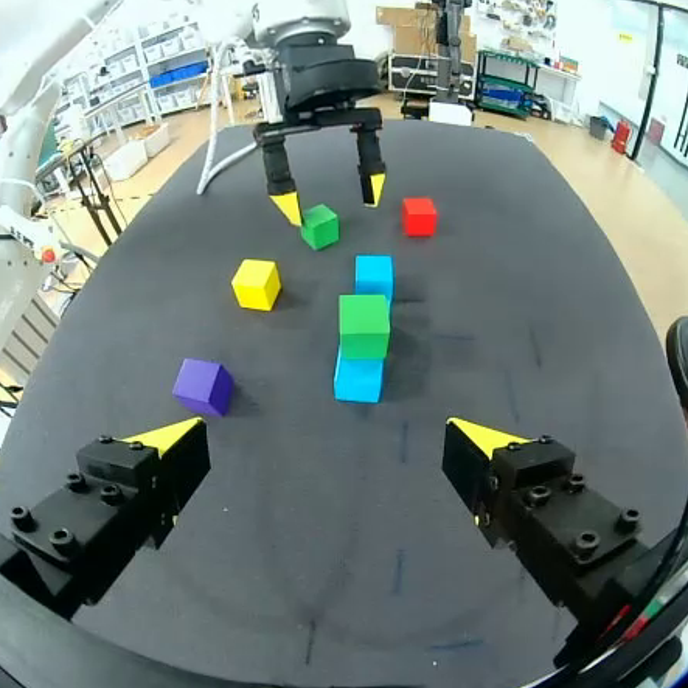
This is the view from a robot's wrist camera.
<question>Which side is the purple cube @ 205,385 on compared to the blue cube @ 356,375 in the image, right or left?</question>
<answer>left</answer>
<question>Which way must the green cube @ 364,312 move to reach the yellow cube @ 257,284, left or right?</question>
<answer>left</answer>
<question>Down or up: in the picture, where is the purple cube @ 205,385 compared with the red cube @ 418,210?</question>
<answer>down</answer>
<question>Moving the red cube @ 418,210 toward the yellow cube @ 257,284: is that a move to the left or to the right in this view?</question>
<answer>left</answer>
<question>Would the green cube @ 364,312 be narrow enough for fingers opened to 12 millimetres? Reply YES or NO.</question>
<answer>NO</answer>
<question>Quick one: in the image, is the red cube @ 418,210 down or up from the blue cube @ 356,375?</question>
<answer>up</answer>
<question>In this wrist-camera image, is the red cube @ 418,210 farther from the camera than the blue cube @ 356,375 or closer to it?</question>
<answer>farther</answer>
